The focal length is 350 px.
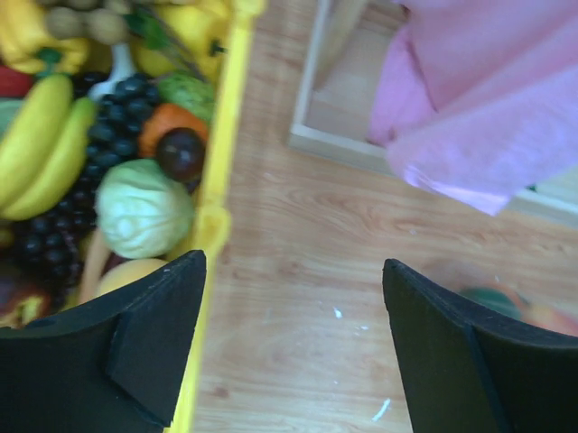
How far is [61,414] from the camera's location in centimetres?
6.5

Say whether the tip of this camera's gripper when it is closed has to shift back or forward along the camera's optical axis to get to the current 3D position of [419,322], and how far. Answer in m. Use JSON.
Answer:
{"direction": "back", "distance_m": 0.044}

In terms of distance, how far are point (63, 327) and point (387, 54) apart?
1.876 ft

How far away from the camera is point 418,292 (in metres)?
0.107

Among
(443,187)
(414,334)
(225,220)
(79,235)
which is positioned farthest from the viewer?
(79,235)

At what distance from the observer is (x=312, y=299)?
46.3 cm

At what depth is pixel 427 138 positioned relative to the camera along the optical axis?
0.905 feet

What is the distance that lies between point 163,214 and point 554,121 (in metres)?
0.302

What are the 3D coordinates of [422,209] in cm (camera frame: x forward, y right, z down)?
(51.5, 18.7, -1.5)

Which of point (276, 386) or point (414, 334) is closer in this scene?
point (414, 334)

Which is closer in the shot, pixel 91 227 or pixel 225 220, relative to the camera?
pixel 225 220

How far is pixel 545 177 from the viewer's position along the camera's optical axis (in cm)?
24.5

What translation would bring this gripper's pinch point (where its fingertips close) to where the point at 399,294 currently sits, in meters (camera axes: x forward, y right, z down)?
(-0.023, 0.038, 0.008)

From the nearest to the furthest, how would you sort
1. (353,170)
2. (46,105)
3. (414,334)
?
(414,334), (46,105), (353,170)

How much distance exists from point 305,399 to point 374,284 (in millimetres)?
172

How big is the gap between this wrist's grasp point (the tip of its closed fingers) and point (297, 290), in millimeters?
320

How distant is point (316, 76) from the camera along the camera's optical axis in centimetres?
47.5

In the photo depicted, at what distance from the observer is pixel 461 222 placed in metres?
0.524

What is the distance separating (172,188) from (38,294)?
0.159 m

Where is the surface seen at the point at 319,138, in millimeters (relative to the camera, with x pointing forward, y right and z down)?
(443, 31, -102)

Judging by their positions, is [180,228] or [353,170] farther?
[353,170]

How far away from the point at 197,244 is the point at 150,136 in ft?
0.629

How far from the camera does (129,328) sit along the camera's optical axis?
84 millimetres

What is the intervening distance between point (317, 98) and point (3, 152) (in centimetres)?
36.8

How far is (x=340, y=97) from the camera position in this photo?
51.1 centimetres

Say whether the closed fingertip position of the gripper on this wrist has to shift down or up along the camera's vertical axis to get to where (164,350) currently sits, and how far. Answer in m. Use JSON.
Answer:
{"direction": "down", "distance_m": 0.021}

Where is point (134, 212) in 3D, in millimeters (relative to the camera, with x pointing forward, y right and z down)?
(315, -144, -7)
